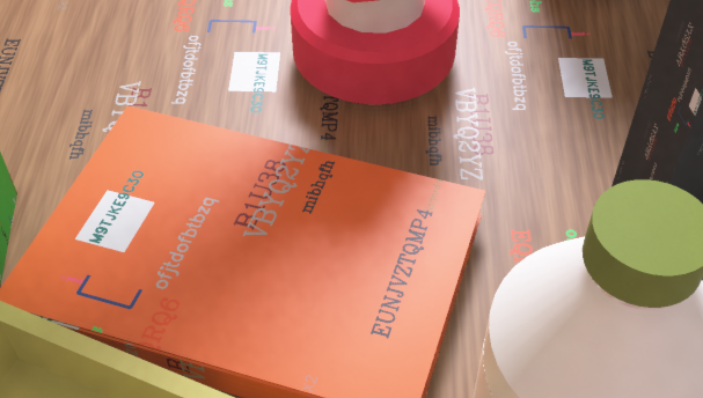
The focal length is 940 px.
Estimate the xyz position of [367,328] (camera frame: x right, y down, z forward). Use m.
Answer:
(0.006, 0.052, 0.374)

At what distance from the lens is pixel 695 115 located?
1.118 feet

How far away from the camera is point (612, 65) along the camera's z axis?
0.503 meters

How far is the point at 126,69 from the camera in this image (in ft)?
1.644

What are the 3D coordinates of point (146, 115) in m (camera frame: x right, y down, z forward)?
(-0.099, -0.040, 0.454)

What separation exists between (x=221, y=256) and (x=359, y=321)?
0.067 meters

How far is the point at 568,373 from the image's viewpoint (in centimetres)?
23.9

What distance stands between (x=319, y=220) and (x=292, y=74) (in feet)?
0.385

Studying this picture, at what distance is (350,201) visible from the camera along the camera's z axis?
1.369 feet

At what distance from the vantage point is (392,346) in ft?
1.207

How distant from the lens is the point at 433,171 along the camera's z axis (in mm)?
453

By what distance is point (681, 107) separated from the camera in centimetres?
35.0
